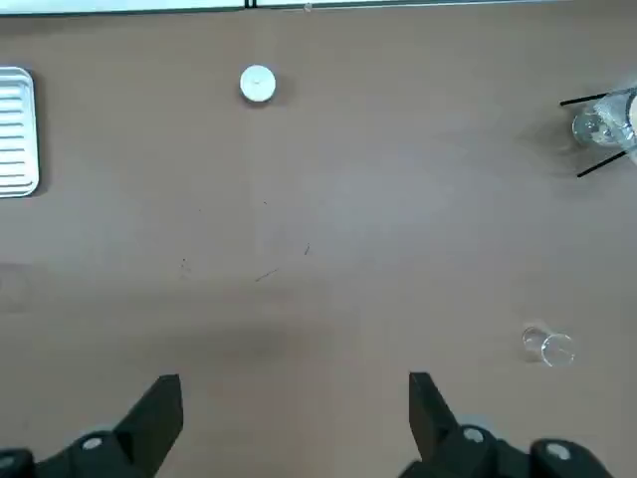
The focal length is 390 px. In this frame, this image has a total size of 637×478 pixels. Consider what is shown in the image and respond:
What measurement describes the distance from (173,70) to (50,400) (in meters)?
0.56

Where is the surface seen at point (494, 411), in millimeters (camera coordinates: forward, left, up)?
(609, -277, -272)

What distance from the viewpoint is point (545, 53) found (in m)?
0.61

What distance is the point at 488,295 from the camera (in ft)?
2.00

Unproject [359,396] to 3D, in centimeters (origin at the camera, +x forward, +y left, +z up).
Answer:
(60.8, -6.3, -24.7)

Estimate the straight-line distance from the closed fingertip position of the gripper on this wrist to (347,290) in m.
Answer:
0.46

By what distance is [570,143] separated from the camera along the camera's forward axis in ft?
2.00

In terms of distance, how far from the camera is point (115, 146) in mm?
605

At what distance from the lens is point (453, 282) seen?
1.996 feet

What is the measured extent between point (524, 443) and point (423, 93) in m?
0.58

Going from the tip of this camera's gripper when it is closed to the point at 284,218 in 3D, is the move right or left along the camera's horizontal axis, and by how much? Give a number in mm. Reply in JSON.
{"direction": "left", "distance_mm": 47}

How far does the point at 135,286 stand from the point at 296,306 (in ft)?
0.84

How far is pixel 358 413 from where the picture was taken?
1.994ft

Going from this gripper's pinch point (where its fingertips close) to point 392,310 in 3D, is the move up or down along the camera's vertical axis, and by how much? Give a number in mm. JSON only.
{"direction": "down", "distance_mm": 55}

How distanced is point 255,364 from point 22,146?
502mm

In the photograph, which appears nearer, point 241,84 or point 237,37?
point 241,84

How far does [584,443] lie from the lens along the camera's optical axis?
0.61 metres

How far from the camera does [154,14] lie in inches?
23.81

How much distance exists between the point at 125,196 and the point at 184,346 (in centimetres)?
25.3

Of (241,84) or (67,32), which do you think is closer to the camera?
(241,84)

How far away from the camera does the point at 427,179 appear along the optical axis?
23.92 inches

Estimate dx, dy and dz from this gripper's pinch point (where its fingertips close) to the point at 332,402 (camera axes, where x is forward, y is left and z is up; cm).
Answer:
(45.2, -2.9, -20.2)

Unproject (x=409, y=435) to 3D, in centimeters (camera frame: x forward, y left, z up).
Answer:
(60.8, -14.2, -30.9)

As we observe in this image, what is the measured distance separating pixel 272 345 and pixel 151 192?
306 millimetres
